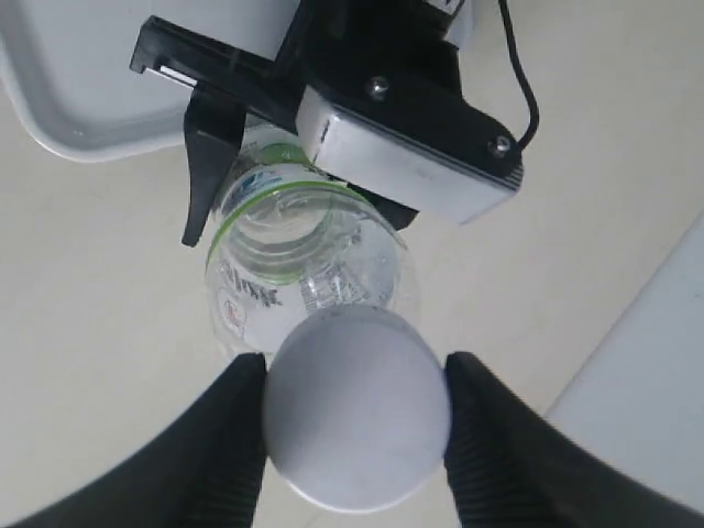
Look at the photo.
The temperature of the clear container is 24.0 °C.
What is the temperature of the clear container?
The clear container's temperature is 24.0 °C.
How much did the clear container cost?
Can't tell from the photo
Give me the depth of the spot at pixel (124, 184). (in cm) Format: JSON
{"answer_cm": 29.8}
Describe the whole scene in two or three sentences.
A clear container with a white lid lies on a pale cream surface, between the dark fingers of a gripper at the bottom of the view. A black and white mechanical device with a cable overlaps the container's far end. Part of a white tray with rounded corners shows at the upper left.
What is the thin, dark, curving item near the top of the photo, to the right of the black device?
A black cable
